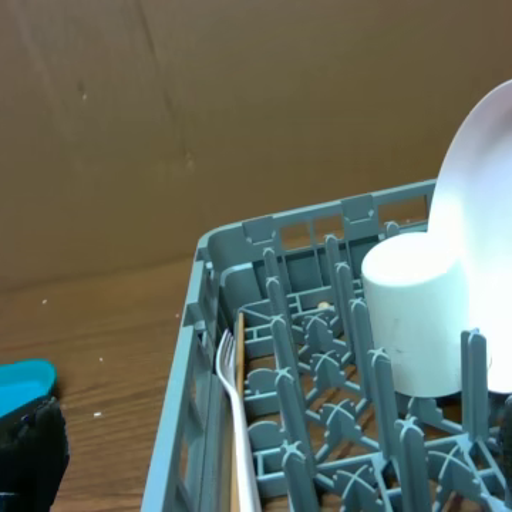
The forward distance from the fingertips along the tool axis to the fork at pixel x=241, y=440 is 14 cm.
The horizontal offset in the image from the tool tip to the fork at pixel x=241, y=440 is 3 cm left.
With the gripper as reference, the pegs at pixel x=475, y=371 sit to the right.
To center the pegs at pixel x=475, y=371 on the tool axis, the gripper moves 10 cm right and 9 cm down.
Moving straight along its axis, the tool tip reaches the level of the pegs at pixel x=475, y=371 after 13 cm.
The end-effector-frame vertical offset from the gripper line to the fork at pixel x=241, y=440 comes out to 15 cm down.
